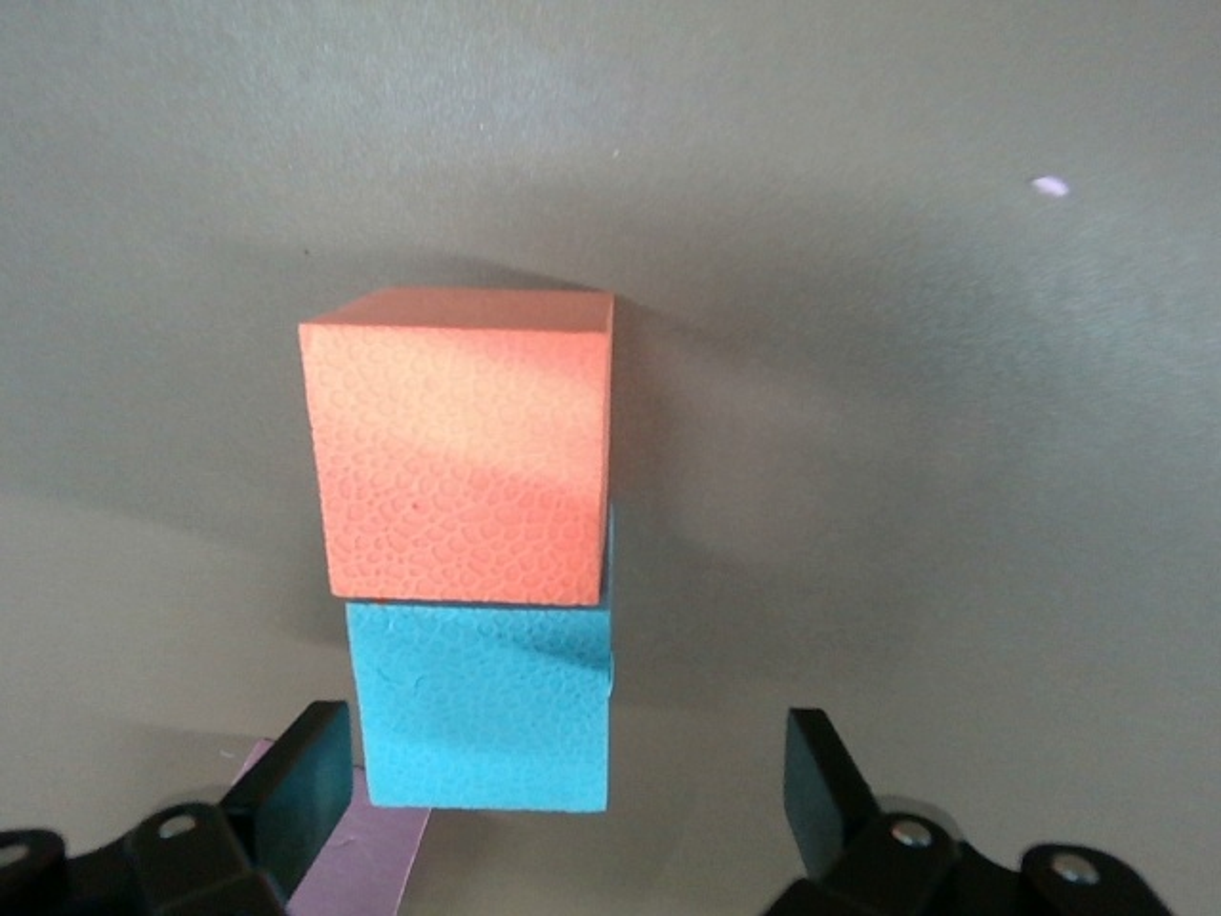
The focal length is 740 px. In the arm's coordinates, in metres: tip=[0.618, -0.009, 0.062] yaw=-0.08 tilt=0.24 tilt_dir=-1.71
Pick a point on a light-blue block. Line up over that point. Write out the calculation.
Light-blue block: pixel (485, 697)
Going straight down, the gripper lands at: (572, 720)
Offset right in the image ≈ -0.020 m
Offset up in the image ≈ 0.007 m
Image right, in the arm's axes = (cos(yaw), sin(yaw)) = (cos(-0.08), sin(-0.08)) = (0.997, -0.080)
Image up, in the arm's axes = (-sin(yaw), cos(yaw)) = (0.080, 0.997)
Move = offset right × image right + offset up × image up = -0.020 × (0.997, -0.080) + 0.007 × (0.080, 0.997) = (-0.019, 0.009) m
Goal = tip + move = (0.618, -0.009) + (-0.019, 0.009) = (0.599, 0.000) m
Length of the move = √((-0.019)² + 0.009²) = 0.021 m
Lined up before moving (within 0.02 m)? 0.021 ≥ 0.02, so no
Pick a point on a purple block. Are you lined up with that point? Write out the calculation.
Purple block: pixel (357, 873)
Going straight down, the gripper lands at: (572, 720)
Offset right in the image ≈ -0.070 m
Offset up in the image ≈ -0.075 m
Image right, in the arm's axes = (cos(yaw), sin(yaw)) = (cos(-0.08), sin(-0.08)) = (0.997, -0.080)
Image up, in the arm's axes = (-sin(yaw), cos(yaw)) = (0.080, 0.997)
Move = offset right × image right + offset up × image up = -0.070 × (0.997, -0.080) + (-0.075) × (0.080, 0.997) = (-0.076, -0.069) m
Goal = tip + move = (0.618, -0.009) + (-0.076, -0.069) = (0.542, -0.078) m
Length of the move = √((-0.076)² + (-0.069)²) = 0.103 m
Lined up (within 0.02 m)? 0.103 ≥ 0.02, so no
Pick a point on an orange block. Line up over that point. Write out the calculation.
Orange block: pixel (460, 401)
Going straight down, the gripper lands at: (572, 720)
Offset right in the image ≈ -0.018 m
Offset up in the image ≈ 0.078 m
Image right, in the arm's axes = (cos(yaw), sin(yaw)) = (cos(-0.08), sin(-0.08)) = (0.997, -0.080)
Image up, in the arm's axes = (-sin(yaw), cos(yaw)) = (0.080, 0.997)
Move = offset right × image right + offset up × image up = -0.018 × (0.997, -0.080) + 0.078 × (0.080, 0.997) = (-0.012, 0.079) m
Goal = tip + move = (0.618, -0.009) + (-0.012, 0.079) = (0.606, 0.070) m
Length of the move = √((-0.012)² + 0.079²) = 0.080 m
Lined up before moving (within 0.02 m)? 0.080 ≥ 0.02, so no
